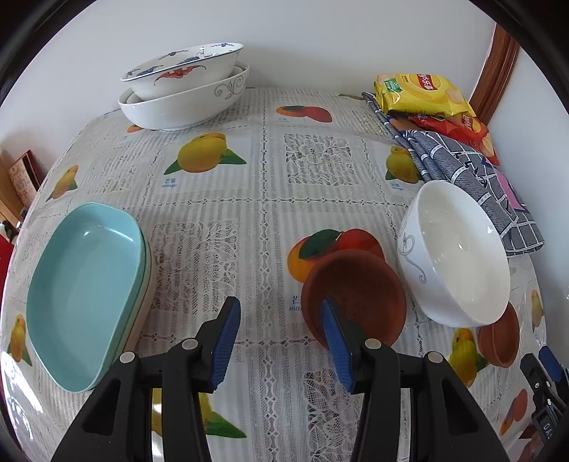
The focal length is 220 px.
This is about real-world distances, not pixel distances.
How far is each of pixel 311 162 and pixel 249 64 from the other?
27.4 centimetres

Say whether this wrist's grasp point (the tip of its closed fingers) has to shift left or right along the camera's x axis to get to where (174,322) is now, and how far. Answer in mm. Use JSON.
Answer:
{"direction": "left", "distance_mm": 76}

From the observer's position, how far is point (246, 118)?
0.259 meters

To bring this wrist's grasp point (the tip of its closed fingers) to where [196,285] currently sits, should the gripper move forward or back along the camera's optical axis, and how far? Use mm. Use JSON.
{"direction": "forward", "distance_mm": 21}

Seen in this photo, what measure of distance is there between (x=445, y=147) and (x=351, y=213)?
7.74 inches

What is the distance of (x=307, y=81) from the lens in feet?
1.097

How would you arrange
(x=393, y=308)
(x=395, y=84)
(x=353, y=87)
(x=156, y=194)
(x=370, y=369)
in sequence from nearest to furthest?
(x=370, y=369)
(x=393, y=308)
(x=156, y=194)
(x=395, y=84)
(x=353, y=87)

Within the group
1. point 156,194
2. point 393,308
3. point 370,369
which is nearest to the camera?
point 370,369

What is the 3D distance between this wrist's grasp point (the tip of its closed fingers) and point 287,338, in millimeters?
28

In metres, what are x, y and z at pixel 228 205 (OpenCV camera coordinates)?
(-0.046, -0.037, 0.187)

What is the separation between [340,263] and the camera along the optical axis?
13.9 centimetres

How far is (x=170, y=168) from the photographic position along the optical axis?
0.203 metres

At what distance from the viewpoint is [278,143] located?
229mm

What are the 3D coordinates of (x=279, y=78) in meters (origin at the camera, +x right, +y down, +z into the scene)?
(-0.003, -0.324, 0.327)

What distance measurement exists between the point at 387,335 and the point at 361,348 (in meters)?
0.059

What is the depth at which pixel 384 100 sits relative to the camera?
0.271 metres

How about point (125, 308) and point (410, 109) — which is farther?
point (410, 109)

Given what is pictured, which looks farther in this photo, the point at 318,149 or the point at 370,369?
the point at 318,149

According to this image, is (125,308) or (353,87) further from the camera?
(353,87)

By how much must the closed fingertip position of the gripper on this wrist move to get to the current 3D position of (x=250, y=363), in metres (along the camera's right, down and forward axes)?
(-0.020, 0.042, -0.002)

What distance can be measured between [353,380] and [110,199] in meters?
0.264

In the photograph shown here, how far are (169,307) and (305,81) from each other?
1.430ft

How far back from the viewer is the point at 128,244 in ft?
0.465

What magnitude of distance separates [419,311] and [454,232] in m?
0.082

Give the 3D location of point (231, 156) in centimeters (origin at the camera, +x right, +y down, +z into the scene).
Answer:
(-5.2, -9.6, 21.4)

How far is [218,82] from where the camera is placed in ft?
0.610

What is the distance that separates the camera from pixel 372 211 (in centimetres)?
19.6
